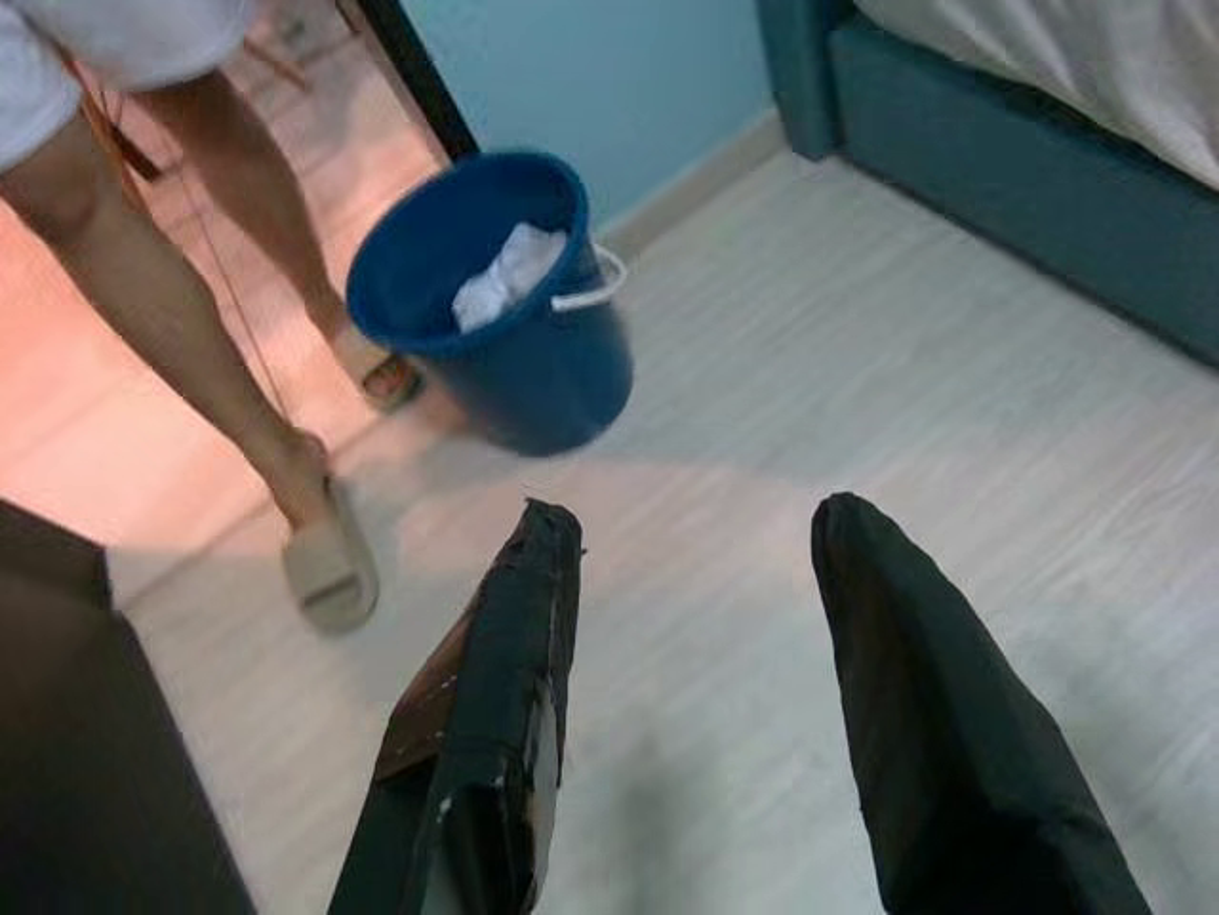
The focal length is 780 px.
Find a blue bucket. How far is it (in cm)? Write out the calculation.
Pixel: (539, 380)
Endpoints: (406, 199), (629, 387)
Span in the image = √((629 - 406)² + (387 - 199)²) = 292 px
Real span ≈ 34.3 cm
Depth = focal length × real span / span in the image = 780 × 34.3 / 292 = 91.6 cm
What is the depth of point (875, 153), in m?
1.010
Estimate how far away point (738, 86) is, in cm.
103.8
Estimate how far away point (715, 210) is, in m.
1.111
